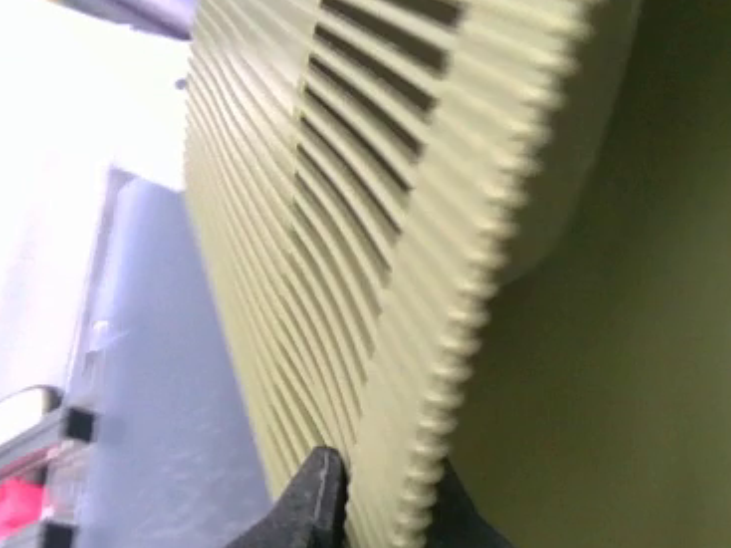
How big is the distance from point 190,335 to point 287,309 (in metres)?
0.570

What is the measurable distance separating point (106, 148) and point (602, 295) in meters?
0.232

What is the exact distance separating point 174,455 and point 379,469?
59.0 cm

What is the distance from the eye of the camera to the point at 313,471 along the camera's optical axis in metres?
0.121

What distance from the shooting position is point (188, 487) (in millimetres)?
628

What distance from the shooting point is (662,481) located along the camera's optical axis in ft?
0.897

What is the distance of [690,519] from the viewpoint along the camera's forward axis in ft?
0.894

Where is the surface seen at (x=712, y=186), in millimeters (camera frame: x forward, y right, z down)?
(300, 122, -31)

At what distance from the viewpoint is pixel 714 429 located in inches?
11.21

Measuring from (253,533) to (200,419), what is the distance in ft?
1.886

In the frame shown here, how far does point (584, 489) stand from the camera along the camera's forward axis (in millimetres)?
264

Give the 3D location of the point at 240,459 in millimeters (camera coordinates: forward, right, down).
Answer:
(591, -85, 128)

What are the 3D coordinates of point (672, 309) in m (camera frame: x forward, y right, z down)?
(0.292, 0.106, 0.012)

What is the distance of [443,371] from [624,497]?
0.197m

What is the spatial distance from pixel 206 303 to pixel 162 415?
3.82 inches

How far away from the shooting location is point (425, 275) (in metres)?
0.103

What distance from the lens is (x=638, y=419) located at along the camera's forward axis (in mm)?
279

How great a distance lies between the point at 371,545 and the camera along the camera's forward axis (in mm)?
102
